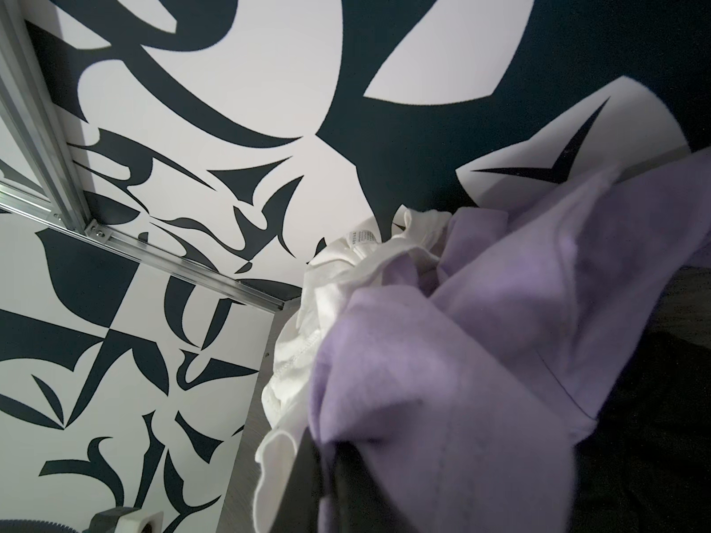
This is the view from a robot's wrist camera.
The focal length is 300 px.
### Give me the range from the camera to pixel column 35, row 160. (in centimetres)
about 30.1 centimetres

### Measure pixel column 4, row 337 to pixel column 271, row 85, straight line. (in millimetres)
about 592 millimetres

